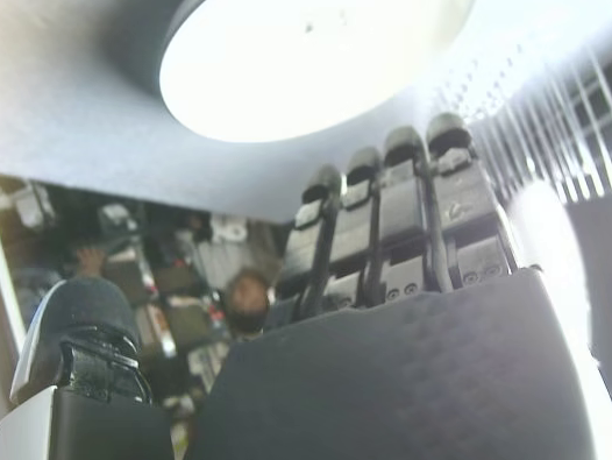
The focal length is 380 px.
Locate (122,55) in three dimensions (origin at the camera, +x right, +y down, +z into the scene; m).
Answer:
(-0.098, -0.094, 0.216)

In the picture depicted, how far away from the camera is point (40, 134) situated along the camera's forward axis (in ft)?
0.83

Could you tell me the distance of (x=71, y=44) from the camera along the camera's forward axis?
196 mm

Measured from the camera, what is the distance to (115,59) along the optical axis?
0.22 meters

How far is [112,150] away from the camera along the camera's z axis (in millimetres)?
307

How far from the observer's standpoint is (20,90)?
21.2 cm

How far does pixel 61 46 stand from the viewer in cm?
19.5

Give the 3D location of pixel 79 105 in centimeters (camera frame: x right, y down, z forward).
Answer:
(-13.7, -7.5, 24.3)

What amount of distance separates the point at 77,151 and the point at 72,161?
0.046ft

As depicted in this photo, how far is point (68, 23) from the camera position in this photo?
18.4cm

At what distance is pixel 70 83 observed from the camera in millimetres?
221

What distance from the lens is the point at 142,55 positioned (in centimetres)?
22.1

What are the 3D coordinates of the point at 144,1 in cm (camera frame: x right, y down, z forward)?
(-7.5, -10.7, 18.8)
